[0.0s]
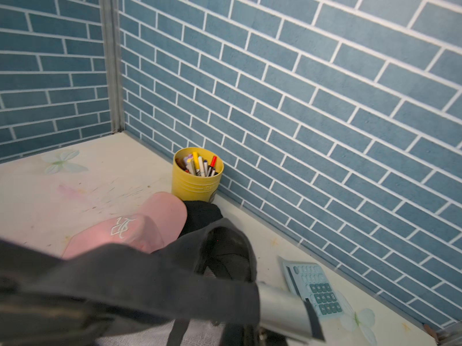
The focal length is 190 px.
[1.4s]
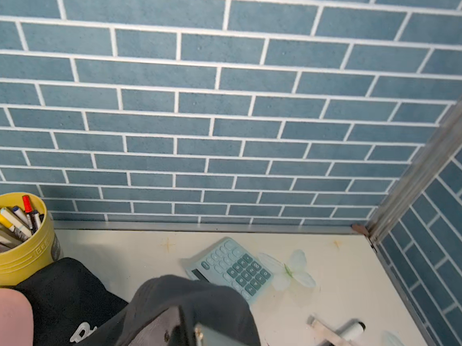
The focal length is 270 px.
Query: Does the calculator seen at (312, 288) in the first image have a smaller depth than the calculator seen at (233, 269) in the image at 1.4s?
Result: Yes
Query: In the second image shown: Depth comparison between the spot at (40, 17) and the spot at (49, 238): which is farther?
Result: spot at (49, 238)
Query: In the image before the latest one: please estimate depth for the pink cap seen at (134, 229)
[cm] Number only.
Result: 35.1
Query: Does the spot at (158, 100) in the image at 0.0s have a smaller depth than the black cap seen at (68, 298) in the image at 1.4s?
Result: No
